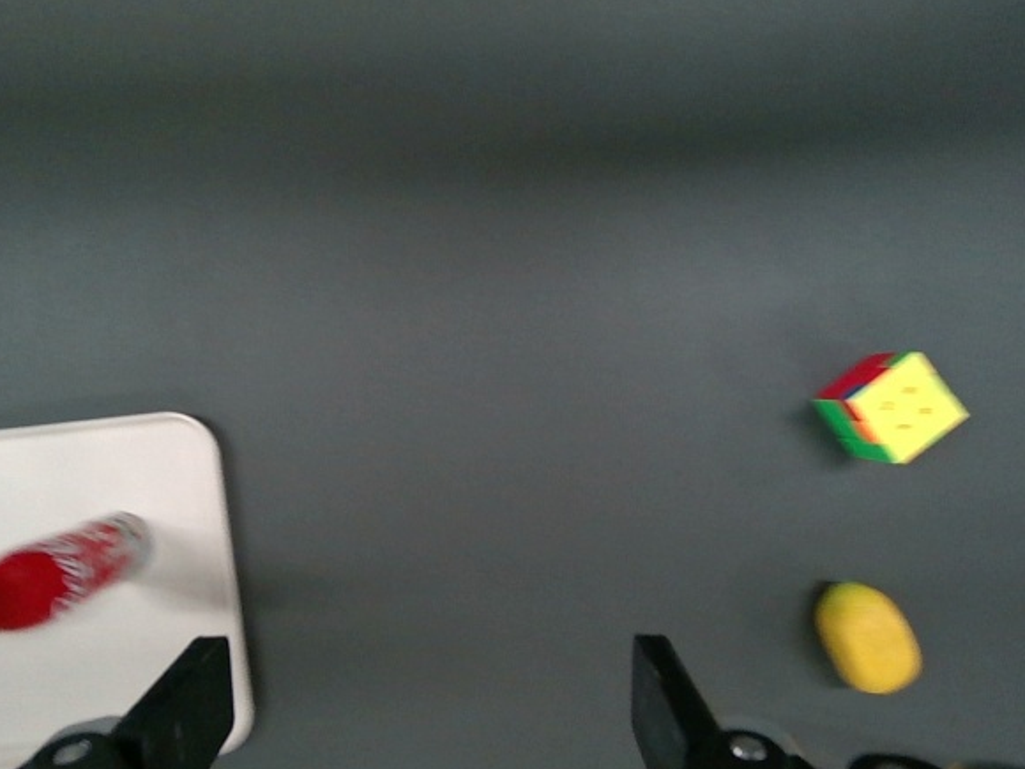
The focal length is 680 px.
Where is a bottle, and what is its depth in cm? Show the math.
Pixel: (45, 577)
Edges: (7, 552), (42, 622)
Size in pixels = √((42 − 7)² + (622 − 552)²) = 78 px
Real size ≈ 4.7 cm
Distance = focal length × real size ÷ size in pixels = 680 × 4.7 ÷ 78 = 41.0 cm
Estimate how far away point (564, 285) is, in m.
0.513
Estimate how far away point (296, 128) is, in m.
0.510
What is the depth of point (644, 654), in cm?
12.7
